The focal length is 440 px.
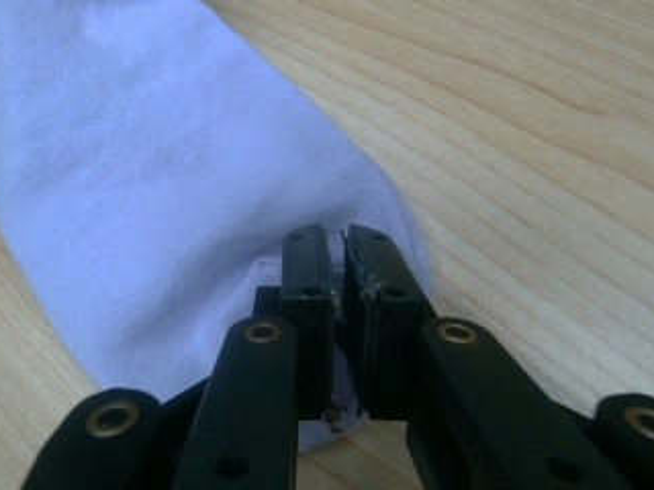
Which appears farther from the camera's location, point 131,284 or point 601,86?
point 601,86

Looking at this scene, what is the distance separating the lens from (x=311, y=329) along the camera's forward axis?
0.243 feet

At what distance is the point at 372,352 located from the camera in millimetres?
75

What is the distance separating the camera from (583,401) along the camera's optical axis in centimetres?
10.4

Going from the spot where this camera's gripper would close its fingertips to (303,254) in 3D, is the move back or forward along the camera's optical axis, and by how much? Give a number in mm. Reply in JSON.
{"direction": "back", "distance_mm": 29}

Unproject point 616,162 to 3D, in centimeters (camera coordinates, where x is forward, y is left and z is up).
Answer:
(12.8, -7.9, 2.3)

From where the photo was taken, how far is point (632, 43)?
14.4 centimetres

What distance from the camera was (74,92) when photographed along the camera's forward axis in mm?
98

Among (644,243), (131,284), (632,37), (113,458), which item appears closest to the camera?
(113,458)

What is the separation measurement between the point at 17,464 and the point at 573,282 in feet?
0.473

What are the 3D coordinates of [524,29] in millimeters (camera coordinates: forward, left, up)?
(148, -63, 70)

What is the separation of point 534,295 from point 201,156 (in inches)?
3.43

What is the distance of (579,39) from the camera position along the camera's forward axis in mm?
145

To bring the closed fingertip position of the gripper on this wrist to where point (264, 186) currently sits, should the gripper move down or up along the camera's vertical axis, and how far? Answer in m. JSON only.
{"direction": "up", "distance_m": 0.021}

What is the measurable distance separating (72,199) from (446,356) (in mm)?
83

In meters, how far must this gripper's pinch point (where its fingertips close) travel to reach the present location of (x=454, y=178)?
0.048

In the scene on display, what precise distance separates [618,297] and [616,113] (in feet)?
0.184

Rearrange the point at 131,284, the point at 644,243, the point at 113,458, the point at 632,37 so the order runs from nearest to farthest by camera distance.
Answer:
the point at 113,458
the point at 131,284
the point at 644,243
the point at 632,37

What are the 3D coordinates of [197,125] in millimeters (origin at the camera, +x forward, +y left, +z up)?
(100, 30, 28)

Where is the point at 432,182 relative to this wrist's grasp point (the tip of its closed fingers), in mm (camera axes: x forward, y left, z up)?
(15, -30, 26)

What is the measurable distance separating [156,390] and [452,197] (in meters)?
0.090

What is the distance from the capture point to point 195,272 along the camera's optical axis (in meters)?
0.090

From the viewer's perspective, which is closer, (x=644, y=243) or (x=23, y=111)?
(x=23, y=111)

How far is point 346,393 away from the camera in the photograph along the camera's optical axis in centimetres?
8.7

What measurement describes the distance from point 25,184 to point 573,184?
0.138 m

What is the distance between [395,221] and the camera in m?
0.109

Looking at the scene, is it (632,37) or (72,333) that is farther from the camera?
(632,37)
